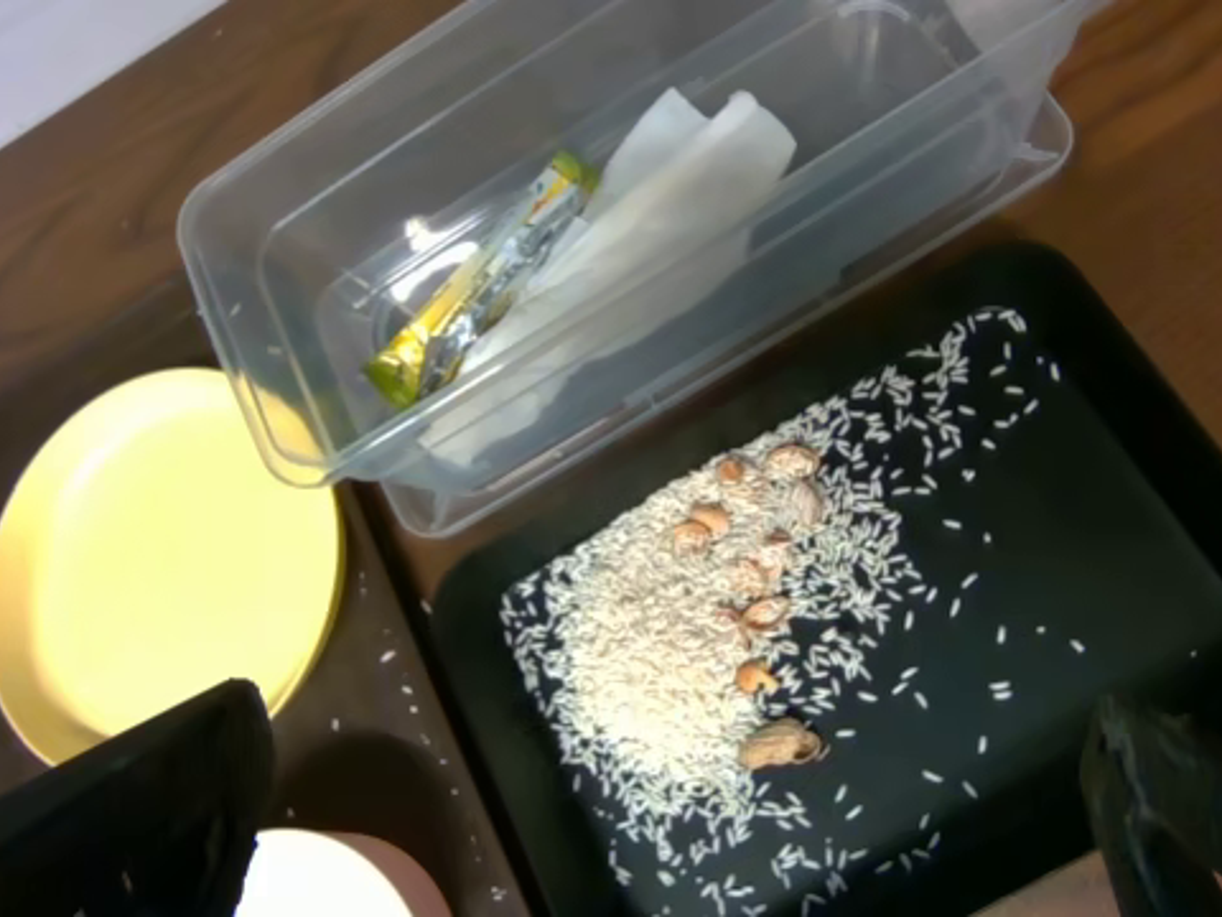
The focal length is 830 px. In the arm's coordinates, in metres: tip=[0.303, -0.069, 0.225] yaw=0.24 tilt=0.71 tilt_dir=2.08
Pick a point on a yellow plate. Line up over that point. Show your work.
Yellow plate: pixel (161, 569)
Going straight down, the gripper lands at: (804, 696)
Gap right in the picture ≈ -0.295 m
Gap up in the picture ≈ 0.054 m
Picture right, in the arm's axes = (cos(yaw), sin(yaw)) = (cos(0.24), sin(0.24)) = (0.971, 0.238)
Picture up, in the arm's axes = (-sin(yaw), cos(yaw)) = (-0.238, 0.971)
Move = gap right × picture right + gap up × picture up = -0.295 × (0.971, 0.238) + 0.054 × (-0.238, 0.971) = (-0.299, -0.018) m
New position = tip + move = (0.303, -0.069) + (-0.299, -0.018) = (0.004, -0.087) m
Distance to move = √((-0.299)² + (-0.018)²) = 0.300 m
Lined up before the move (within 0.02 m)? 0.300 ≥ 0.02, so no
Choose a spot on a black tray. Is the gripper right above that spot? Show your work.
Black tray: pixel (1146, 561)
Going straight down, the gripper lands at: (804, 696)
Gap right in the picture ≈ 0.125 m
Gap up in the picture ≈ 0.048 m
Picture right, in the arm's axes = (cos(yaw), sin(yaw)) = (cos(0.24), sin(0.24)) = (0.971, 0.238)
Picture up, in the arm's axes = (-sin(yaw), cos(yaw)) = (-0.238, 0.971)
Move = gap right × picture right + gap up × picture up = 0.125 × (0.971, 0.238) + 0.048 × (-0.238, 0.971) = (0.110, 0.076) m
New position = tip + move = (0.303, -0.069) + (0.110, 0.076) = (0.413, 0.007) m
Distance to move = √(0.110² + 0.076²) = 0.134 m
Lined up (within 0.02 m)? 0.134 ≥ 0.02, so no
